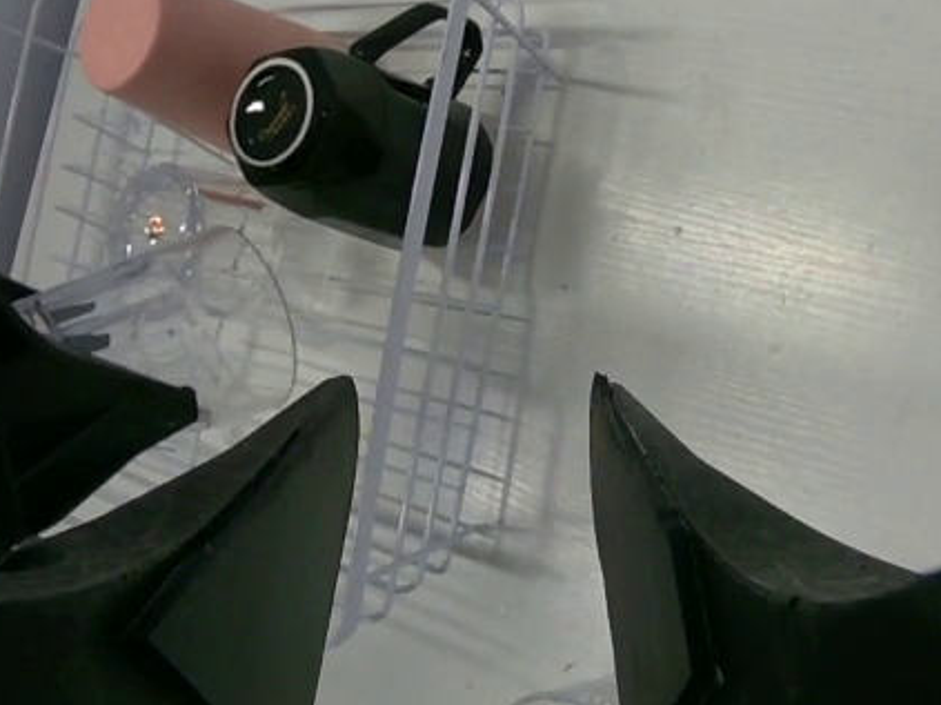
Query: Which direction and how far sideways to align the fingertips with the black handled mug?
Result: left 7 cm
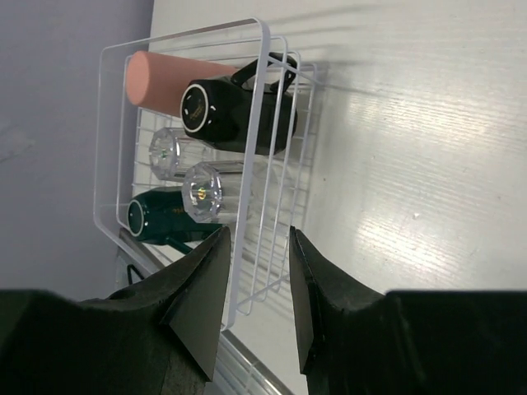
Query: Which direction and how far sideways to align the fingertips with the dark green mug at (160, 221)?
Result: left 13 cm
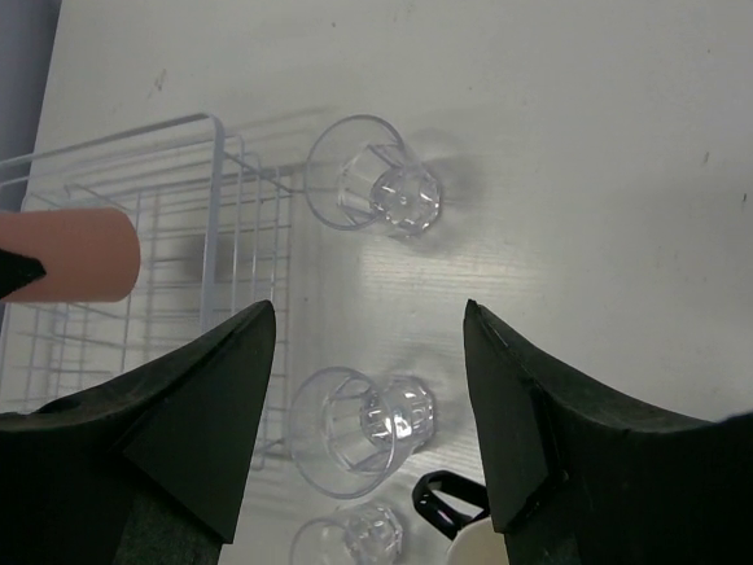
Query: Which direction and how far sideways to align the fingertips with the black handled mug?
Result: right 5 cm
